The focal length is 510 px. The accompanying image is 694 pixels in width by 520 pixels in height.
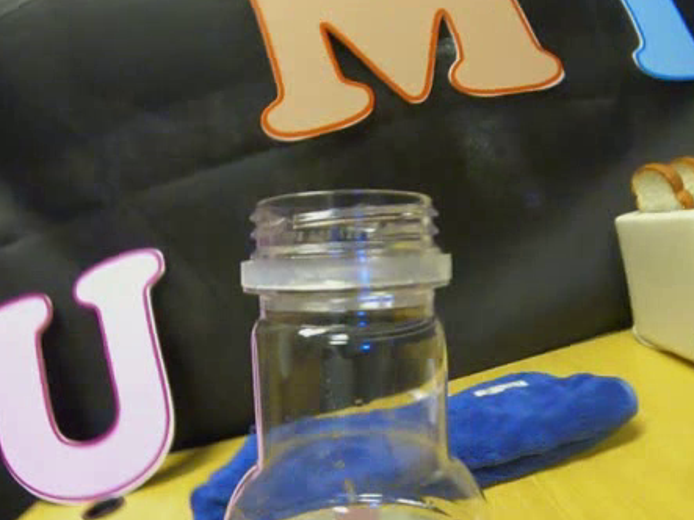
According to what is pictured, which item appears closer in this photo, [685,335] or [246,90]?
[685,335]

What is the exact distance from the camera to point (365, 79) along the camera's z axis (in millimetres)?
516

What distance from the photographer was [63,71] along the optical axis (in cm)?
50.1

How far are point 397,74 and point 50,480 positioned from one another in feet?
2.073

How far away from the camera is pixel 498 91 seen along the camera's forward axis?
53.2 centimetres

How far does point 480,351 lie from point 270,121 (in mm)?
378

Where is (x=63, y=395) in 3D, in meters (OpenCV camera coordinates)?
(-0.341, 0.165, 0.510)

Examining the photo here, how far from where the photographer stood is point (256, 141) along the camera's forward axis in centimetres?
52.1

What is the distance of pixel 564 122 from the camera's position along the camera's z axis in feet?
1.768

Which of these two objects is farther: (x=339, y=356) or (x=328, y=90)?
(x=328, y=90)

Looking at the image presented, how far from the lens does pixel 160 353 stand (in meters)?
0.504

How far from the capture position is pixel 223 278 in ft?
1.767

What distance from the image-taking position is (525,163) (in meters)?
0.550

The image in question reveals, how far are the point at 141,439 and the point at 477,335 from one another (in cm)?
40.0

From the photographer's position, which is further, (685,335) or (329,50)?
(329,50)

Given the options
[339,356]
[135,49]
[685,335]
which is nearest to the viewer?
[339,356]

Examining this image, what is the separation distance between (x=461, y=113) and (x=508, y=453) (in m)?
0.418

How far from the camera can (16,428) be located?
45.8cm

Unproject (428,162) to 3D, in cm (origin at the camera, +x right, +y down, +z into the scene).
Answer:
(8.7, -12.5, 54.1)

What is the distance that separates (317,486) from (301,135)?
1.578 ft

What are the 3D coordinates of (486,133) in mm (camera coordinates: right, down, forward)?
(155, -169, 546)

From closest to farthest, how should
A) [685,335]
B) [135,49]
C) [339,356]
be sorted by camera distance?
[339,356], [685,335], [135,49]

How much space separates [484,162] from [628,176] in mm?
183
